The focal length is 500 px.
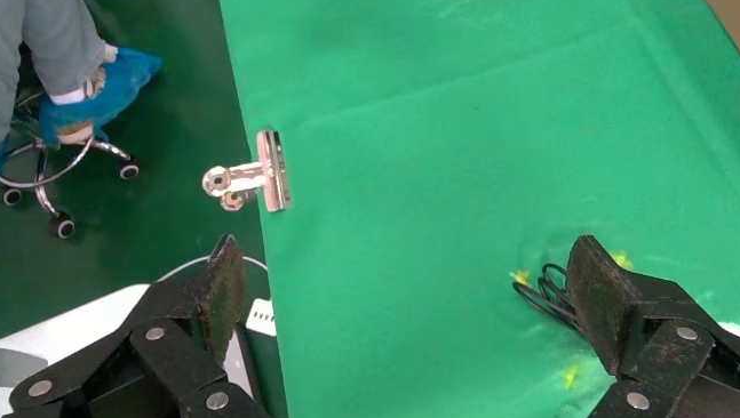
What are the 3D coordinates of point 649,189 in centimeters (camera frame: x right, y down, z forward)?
(19.9, -1.4, 35.4)

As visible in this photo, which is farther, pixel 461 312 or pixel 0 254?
pixel 0 254

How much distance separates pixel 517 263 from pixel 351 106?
0.185 m

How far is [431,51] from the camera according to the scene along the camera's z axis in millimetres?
428

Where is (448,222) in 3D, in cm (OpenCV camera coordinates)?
(5.8, 1.0, 36.6)

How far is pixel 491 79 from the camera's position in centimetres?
40.9

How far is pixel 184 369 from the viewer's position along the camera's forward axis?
0.091m

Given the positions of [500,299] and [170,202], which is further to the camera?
[170,202]

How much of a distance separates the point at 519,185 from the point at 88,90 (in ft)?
3.927

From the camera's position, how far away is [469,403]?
31.7 centimetres

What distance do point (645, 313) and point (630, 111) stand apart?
12.59 inches

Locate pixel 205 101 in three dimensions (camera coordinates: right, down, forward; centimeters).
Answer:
(-46.9, -30.7, 142.4)

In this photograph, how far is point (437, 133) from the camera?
39.6 cm

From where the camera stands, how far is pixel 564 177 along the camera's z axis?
1.203ft

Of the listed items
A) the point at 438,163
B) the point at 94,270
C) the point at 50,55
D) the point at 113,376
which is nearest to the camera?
the point at 113,376

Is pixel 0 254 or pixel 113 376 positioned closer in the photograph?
pixel 113 376

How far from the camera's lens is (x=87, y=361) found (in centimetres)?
9.5

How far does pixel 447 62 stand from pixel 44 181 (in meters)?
1.327

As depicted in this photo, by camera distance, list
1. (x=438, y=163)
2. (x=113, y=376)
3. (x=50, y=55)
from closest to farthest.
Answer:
(x=113, y=376)
(x=438, y=163)
(x=50, y=55)

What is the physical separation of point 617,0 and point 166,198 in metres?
1.178

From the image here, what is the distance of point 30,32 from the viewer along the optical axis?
1015mm

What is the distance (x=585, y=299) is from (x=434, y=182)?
0.809ft

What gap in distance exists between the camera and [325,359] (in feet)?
1.118
